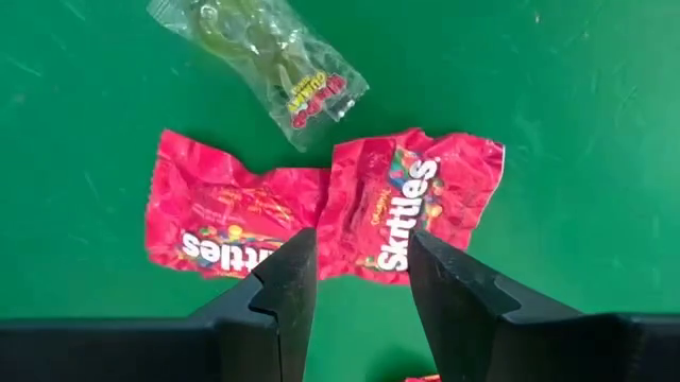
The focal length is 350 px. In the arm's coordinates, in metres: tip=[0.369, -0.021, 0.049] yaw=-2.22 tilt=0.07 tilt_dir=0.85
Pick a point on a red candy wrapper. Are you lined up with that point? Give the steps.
Red candy wrapper: pixel (414, 180)
Spot straight below the gripper: (368, 201)
Gap right in the picture ≈ 0.019 m
Gap up in the picture ≈ 0.010 m
Picture right, in the arm's axes = (cos(yaw), sin(yaw)) = (cos(-2.22), sin(-2.22)) = (-0.605, -0.797)
Picture up, in the arm's axes = (-sin(yaw), cos(yaw)) = (0.797, -0.605)
Move = gap right · picture right + gap up · picture up = 0.019 · (-0.605, -0.797) + 0.010 · (0.797, -0.605) = (-0.004, -0.021) m
Goal = tip + move = (0.369, -0.021) + (-0.004, -0.021) = (0.365, -0.042) m
Length of the move = √((-0.004)² + (-0.021)²) = 0.021 m
Lined up (within 0.02 m)? 0.021 ≥ 0.02, so no
